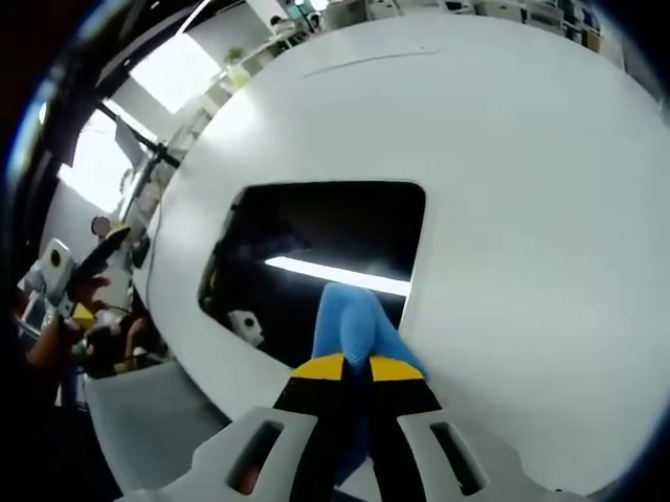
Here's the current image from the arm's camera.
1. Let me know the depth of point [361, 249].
15.6 cm.
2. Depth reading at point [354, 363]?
10.2 cm.
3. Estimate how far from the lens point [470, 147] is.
15.5 cm.
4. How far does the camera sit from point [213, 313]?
20.1 cm.
